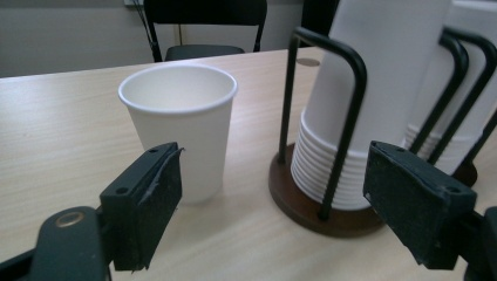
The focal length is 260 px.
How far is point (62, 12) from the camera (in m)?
1.196
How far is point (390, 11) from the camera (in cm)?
12.2
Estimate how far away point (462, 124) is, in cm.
19.5
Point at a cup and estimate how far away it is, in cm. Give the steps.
Position in the image: (176, 96)
Edges: (166, 66), (222, 182)
Span in the image = √((222 - 166)² + (182 - 66)²) = 129 px
Real span ≈ 10.3 cm
Distance = focal length × real span / span in the image = 260 × 10.3 / 129 = 20.8 cm
